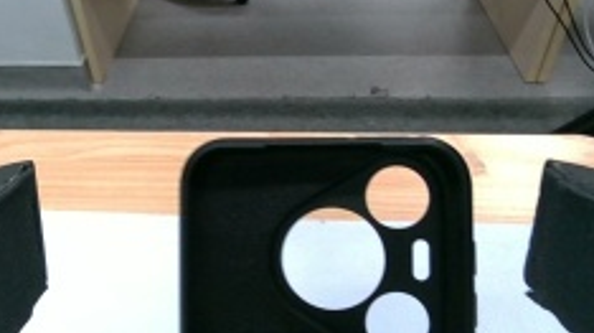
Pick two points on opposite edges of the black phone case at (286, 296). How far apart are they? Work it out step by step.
Real span ≈ 7.8 cm
Opposite edges: (181, 296), (473, 296)
Apparent span = 473 - 181 = 292 px
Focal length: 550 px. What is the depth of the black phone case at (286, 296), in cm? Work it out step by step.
Distance from the camera = focal length × real span / apparent span = 550 × 7.8 / 292 = 14.7 cm
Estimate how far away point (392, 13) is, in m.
1.759
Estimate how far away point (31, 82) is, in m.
1.550
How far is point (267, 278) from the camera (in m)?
0.154
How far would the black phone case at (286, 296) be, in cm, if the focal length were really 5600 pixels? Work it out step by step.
Distance from the camera = focal length × real span / apparent span = 5600 × 7.8 / 292 = 149.6 cm
